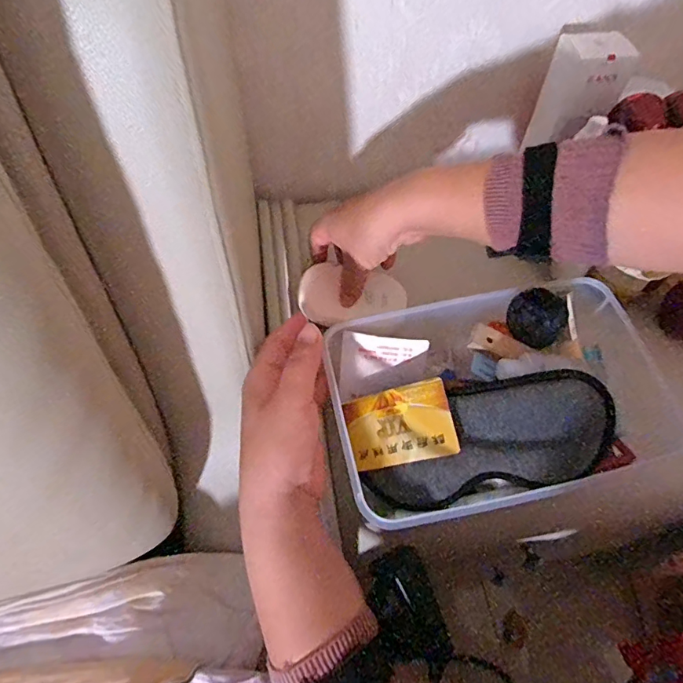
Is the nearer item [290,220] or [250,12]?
[250,12]

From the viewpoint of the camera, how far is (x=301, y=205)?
1.829 feet

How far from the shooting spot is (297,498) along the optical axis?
0.295 metres

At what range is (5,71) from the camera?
216 millimetres

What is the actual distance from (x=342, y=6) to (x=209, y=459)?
0.421 metres

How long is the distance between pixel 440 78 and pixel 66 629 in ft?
1.942

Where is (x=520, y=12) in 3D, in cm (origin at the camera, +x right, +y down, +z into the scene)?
(16.8, -31.0, 44.4)

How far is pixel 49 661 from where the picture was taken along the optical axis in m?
0.338

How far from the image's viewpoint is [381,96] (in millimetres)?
493

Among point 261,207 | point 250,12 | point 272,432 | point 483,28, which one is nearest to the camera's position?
point 272,432

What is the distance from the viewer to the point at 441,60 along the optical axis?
476mm

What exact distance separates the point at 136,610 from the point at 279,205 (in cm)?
42.2

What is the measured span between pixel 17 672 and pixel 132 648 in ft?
0.258

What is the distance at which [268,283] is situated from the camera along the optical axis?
49.8 centimetres

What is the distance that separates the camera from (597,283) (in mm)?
381

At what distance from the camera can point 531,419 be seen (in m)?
0.334

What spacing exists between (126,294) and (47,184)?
0.289ft

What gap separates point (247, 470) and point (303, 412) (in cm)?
5.1

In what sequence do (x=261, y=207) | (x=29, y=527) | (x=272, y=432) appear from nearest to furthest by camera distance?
(x=272, y=432) < (x=29, y=527) < (x=261, y=207)

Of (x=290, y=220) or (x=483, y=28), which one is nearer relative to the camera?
(x=483, y=28)

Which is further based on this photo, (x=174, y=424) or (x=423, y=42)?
(x=423, y=42)

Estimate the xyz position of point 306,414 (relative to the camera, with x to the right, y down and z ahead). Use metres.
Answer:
(-0.023, 0.048, 0.314)

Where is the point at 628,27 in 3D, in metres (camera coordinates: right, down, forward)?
(0.286, -0.313, 0.470)
